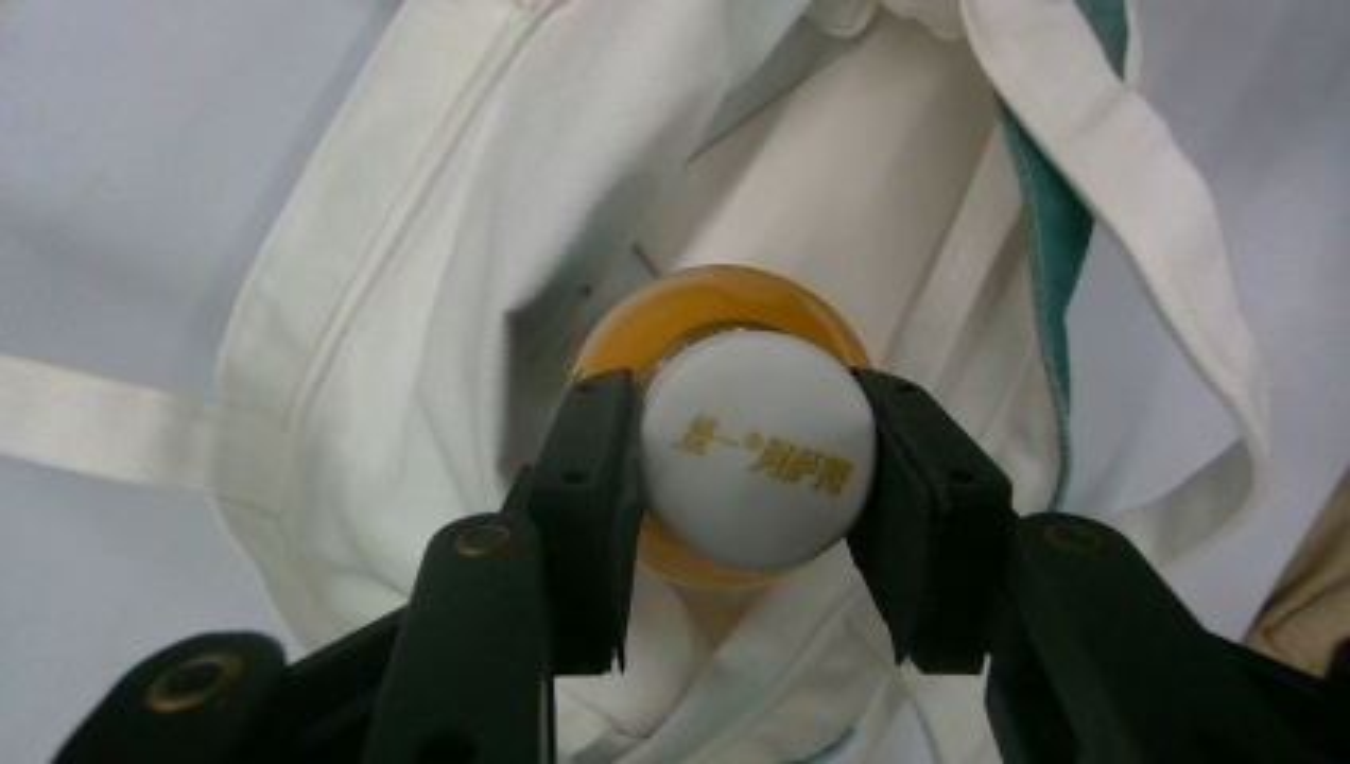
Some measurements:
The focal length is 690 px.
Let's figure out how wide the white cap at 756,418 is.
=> 3.0 centimeters
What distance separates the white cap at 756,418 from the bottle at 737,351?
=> 0.9 centimeters
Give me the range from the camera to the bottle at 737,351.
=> 8.8 centimeters
